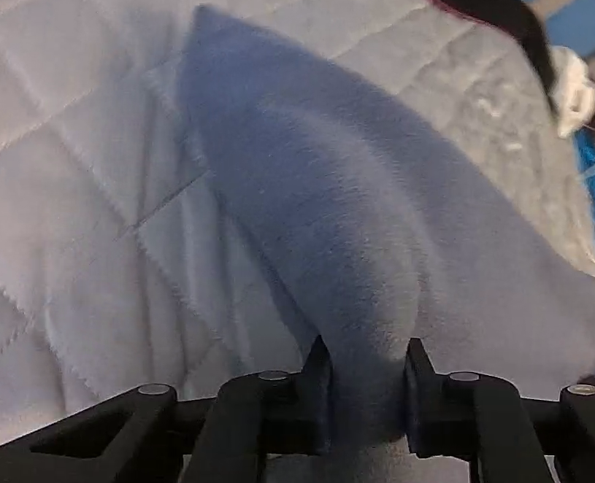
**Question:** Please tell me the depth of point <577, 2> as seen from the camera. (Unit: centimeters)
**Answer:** 56.1 cm.

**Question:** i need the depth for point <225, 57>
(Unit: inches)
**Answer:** 7.8 in.

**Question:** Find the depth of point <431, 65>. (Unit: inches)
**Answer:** 16.1 in.

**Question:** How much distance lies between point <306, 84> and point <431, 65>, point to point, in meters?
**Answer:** 0.253 m.

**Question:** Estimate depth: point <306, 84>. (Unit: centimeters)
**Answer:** 19.4 cm.

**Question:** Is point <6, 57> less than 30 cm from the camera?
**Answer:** Yes.

